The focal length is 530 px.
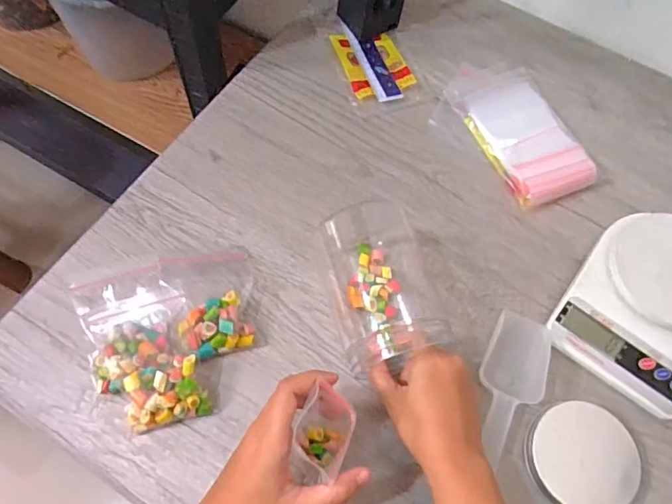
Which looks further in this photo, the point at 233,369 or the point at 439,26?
the point at 439,26

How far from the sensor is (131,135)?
0.939 metres

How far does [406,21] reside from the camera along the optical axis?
0.650m

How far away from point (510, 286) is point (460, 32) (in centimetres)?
33.8

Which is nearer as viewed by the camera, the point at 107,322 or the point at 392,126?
the point at 107,322

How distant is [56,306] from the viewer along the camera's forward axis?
468mm

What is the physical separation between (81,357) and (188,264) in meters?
0.120

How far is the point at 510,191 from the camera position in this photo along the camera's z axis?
0.548 meters

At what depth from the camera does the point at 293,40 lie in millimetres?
638

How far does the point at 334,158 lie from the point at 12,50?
2.573 ft

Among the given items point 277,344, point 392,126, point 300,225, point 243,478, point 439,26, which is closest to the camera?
point 243,478

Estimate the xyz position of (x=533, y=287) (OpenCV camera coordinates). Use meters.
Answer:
(0.188, 0.034, 0.503)

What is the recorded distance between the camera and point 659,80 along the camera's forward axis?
641 mm

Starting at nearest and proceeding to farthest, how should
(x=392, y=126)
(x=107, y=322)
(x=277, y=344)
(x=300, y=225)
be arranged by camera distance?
(x=107, y=322), (x=277, y=344), (x=300, y=225), (x=392, y=126)

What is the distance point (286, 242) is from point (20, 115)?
1.171 meters

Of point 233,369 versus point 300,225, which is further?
point 300,225

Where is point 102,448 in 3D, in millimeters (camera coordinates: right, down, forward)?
(-189, 159, 425)

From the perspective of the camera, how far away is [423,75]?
23.95 inches

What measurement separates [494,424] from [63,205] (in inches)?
48.19

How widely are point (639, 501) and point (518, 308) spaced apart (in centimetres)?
18.0

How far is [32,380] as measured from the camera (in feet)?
1.455

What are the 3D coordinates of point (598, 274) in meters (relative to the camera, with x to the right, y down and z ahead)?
(0.243, 0.021, 0.487)

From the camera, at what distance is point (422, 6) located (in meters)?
0.668
